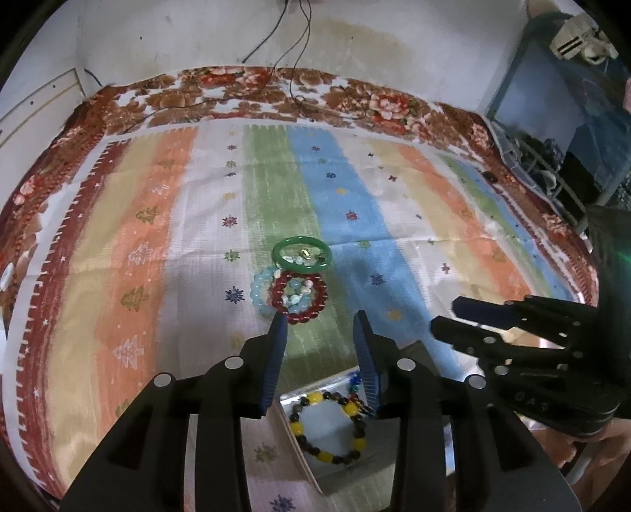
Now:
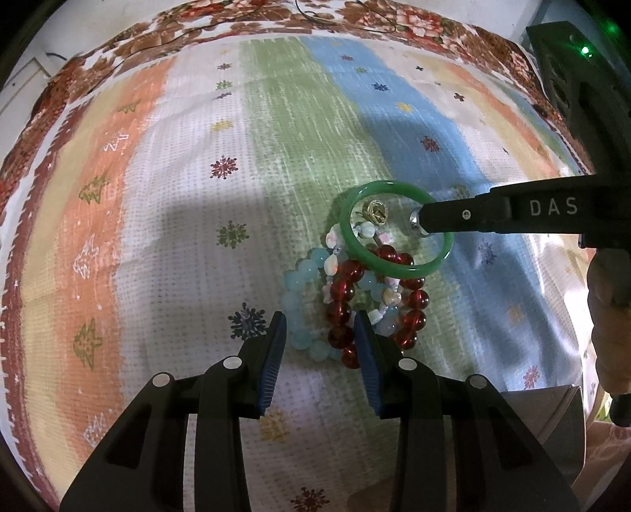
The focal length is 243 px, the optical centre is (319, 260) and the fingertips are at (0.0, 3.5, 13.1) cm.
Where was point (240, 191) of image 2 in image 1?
[237, 235]
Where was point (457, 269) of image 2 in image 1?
[351, 286]
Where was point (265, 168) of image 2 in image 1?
[251, 225]
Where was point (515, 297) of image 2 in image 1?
[396, 305]
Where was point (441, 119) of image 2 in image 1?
[366, 198]
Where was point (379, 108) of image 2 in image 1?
[324, 191]
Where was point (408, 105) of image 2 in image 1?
[344, 189]
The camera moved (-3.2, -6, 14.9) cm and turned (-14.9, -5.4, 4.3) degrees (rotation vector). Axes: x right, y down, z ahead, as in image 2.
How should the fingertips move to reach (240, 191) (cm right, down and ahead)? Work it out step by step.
In image 1: (237, 235)
Lens distortion: too large to triangulate
Depth ~ 16.0 cm
Right of the camera ~ -5.6 cm
Down from the camera ~ -4.9 cm
Offset = (right, down, depth) - fingertips = (-5.6, -4.9, 16.0) - (0.0, 3.5, 13.1) = (-5.6, -8.4, 2.9) cm
Between the fingers? no
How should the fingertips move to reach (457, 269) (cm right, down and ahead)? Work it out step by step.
In image 1: (351, 286)
Lens distortion: too large to triangulate
Depth ~ 15.7 cm
Right of the camera ~ 10.1 cm
Down from the camera ~ 0.7 cm
Offset = (right, down, depth) - fingertips = (10.1, 0.7, 15.7) - (0.0, 3.5, 13.1) = (10.1, -2.8, 2.6) cm
Between the fingers? no
